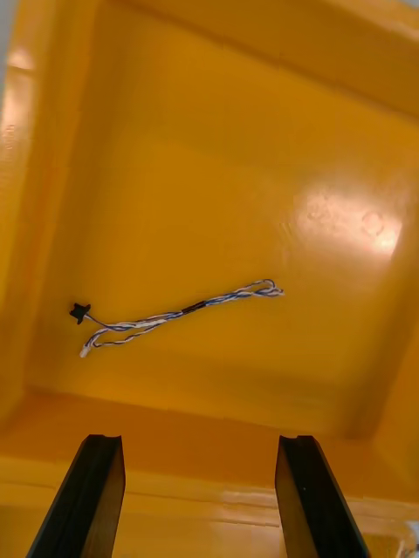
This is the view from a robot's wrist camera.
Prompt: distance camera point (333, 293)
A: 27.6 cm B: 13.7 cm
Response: A: 27.6 cm

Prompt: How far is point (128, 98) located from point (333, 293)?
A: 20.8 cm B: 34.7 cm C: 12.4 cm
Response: A: 20.8 cm

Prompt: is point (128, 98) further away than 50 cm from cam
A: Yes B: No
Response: B: No

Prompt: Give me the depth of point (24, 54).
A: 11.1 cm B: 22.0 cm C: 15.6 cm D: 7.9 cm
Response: C: 15.6 cm

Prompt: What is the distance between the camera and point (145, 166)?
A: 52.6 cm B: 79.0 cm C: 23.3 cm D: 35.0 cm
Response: C: 23.3 cm

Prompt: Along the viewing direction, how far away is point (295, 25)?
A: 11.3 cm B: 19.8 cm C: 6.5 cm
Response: B: 19.8 cm

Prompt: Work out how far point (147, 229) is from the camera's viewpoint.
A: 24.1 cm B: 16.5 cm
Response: A: 24.1 cm

